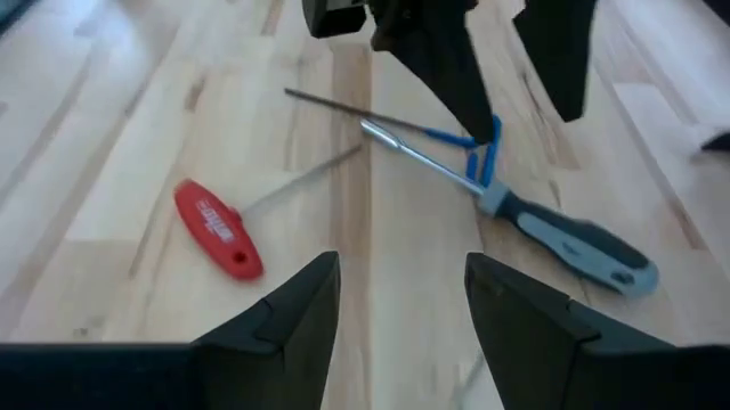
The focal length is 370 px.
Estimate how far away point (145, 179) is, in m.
0.236
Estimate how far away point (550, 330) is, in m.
0.064
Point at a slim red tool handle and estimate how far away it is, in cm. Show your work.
Position in the image: (213, 222)
Endpoints: (200, 246), (237, 213)
Size in the image = √((237 - 200)² + (246 - 213)²) = 50 px
Physical size ≈ 2.6 cm
Distance from the camera = focal length × physical size / size in the image = 370 × 2.6 / 50 = 19.2 cm
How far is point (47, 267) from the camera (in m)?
0.198
